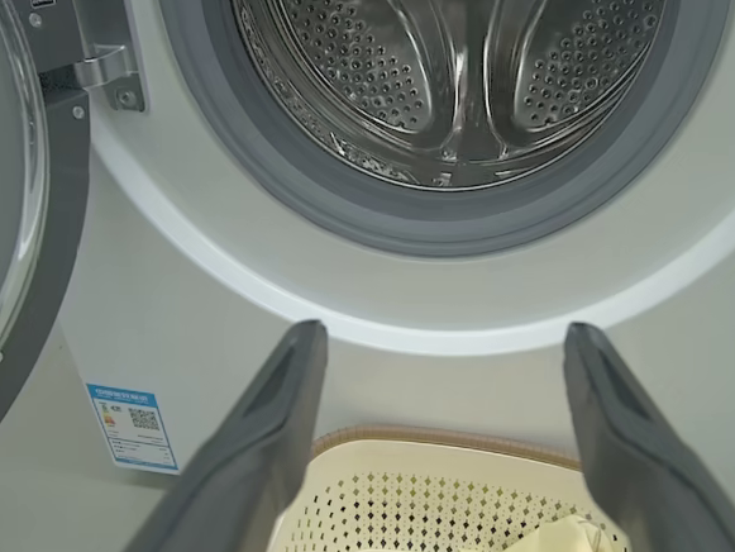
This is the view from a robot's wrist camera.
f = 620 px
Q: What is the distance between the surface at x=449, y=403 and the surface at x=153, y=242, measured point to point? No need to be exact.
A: About 25 cm apart.
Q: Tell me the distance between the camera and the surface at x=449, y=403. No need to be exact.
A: Roughly 50 cm.
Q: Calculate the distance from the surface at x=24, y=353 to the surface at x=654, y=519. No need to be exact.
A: Best guess: 39 cm.
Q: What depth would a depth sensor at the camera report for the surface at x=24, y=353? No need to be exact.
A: Looks like 39 cm.
